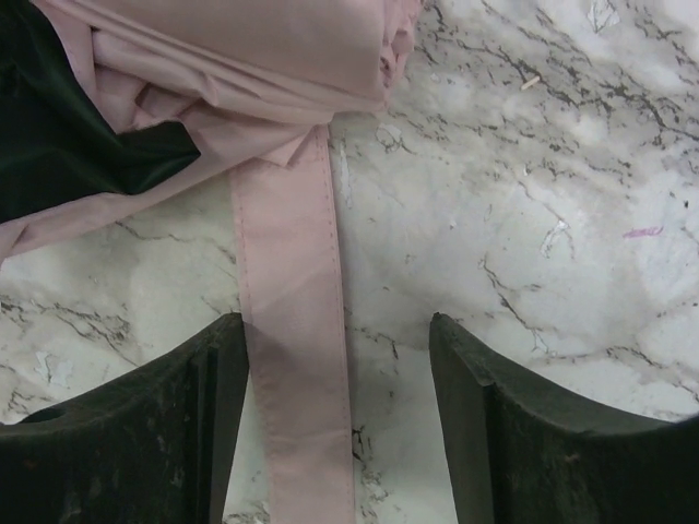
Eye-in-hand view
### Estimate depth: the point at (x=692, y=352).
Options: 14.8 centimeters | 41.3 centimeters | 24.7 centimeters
14.8 centimeters

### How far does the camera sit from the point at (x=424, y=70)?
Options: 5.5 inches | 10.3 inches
5.5 inches

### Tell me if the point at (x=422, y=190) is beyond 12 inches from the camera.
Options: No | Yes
No

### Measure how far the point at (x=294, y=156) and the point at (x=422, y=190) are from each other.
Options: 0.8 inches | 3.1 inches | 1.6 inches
1.6 inches

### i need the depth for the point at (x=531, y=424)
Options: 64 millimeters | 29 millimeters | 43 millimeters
64 millimeters

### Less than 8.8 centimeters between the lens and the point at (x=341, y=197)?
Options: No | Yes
No

